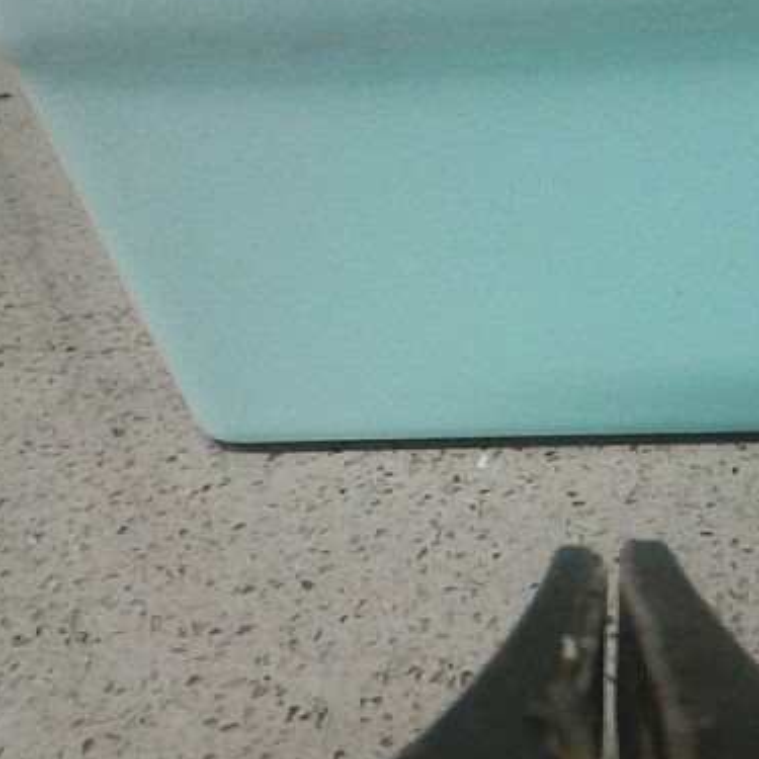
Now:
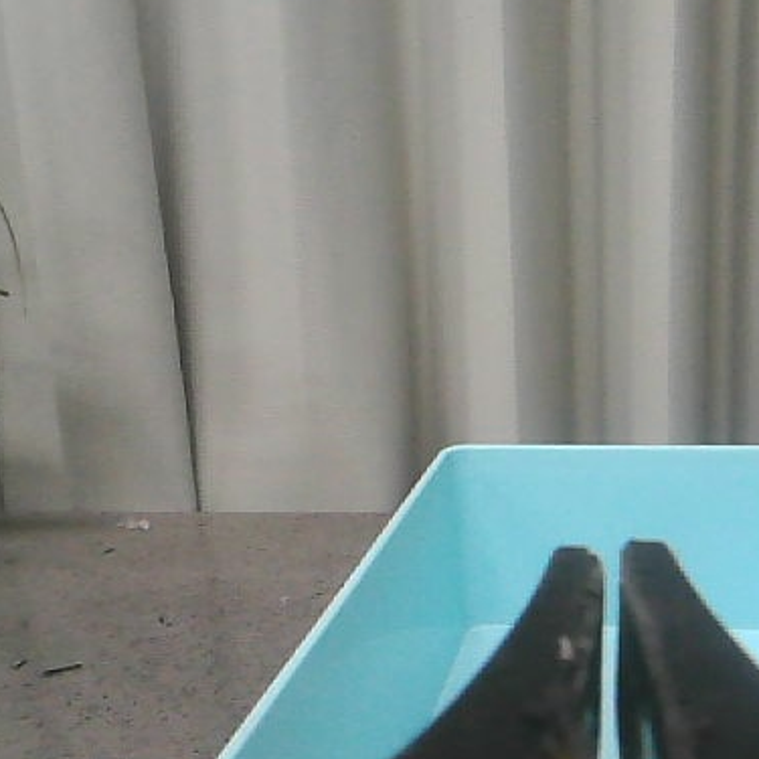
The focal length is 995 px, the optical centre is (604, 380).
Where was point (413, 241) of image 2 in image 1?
out of view
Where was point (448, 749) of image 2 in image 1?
on the gripper
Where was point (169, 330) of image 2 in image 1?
out of view
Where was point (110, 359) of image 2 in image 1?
out of view
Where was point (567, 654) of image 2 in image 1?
on the gripper
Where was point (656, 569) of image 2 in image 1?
on the gripper
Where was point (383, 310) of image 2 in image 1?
out of view
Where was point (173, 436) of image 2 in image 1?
out of view
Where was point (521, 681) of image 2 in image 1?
on the gripper
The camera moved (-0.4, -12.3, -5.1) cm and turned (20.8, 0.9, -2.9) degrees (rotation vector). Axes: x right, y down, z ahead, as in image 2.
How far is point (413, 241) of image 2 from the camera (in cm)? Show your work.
Same point in image 1: out of view, so can't triangulate
Depth by eye ~ 70.2 cm
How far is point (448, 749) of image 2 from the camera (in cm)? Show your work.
Same point in image 1: it moves with the camera, so can't triangulate
Depth by eye ~ 6.9 cm
